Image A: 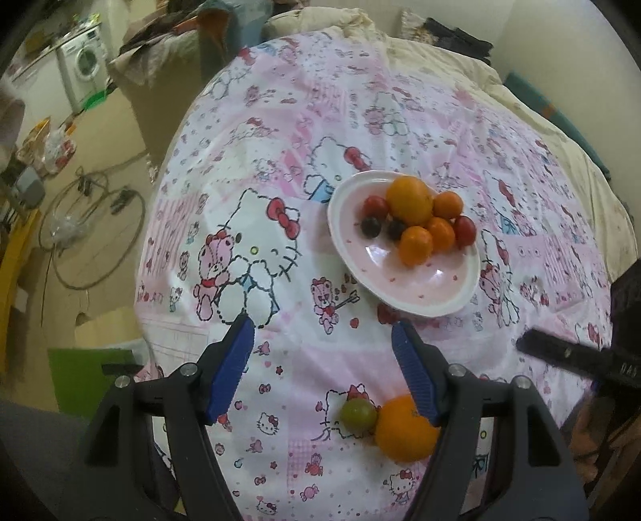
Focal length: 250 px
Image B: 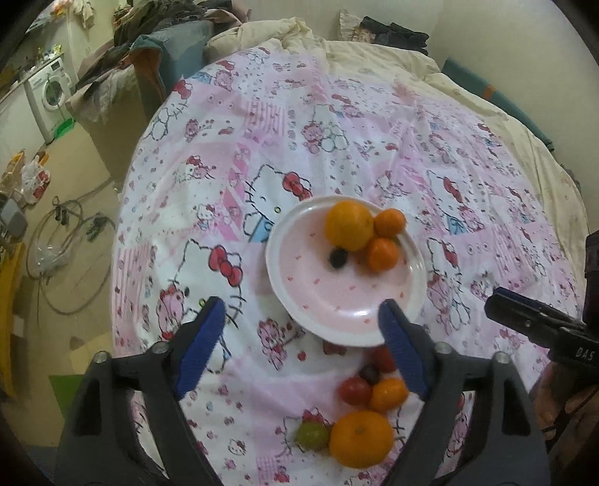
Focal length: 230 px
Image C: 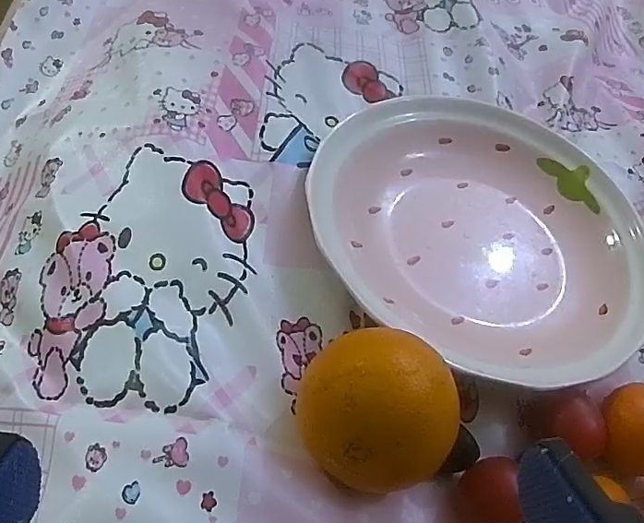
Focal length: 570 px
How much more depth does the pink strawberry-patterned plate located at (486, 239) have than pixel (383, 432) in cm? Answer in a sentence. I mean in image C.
Compared with pixel (383, 432), the pink strawberry-patterned plate located at (486, 239) is farther from the lens by 12.3cm.
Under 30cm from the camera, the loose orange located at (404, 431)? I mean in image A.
Yes.
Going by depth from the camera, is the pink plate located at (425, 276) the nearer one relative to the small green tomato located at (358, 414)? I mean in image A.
No.
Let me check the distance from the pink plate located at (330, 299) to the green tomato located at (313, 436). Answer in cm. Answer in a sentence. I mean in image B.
As the crow flies, the pink plate located at (330, 299) to the green tomato located at (313, 436) is 15.1cm.
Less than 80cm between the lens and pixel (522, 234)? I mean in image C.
Yes.
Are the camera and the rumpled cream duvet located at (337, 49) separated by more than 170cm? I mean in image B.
No.
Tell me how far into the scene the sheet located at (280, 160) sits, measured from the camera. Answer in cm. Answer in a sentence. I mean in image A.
The sheet located at (280, 160) has a depth from the camera of 27.9cm.
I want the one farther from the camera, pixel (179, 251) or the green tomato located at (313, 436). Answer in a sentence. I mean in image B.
Of pixel (179, 251) and the green tomato located at (313, 436), the more distant from the viewpoint is pixel (179, 251).
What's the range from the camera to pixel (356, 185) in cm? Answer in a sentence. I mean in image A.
From the look of it, pixel (356, 185) is 28.8cm from the camera.
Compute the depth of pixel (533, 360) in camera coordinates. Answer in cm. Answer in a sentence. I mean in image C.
Seen from the camera, pixel (533, 360) lies at a depth of 25.1cm.
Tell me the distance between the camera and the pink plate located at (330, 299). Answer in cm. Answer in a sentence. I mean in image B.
The pink plate located at (330, 299) appears at a camera distance of 25.3cm.
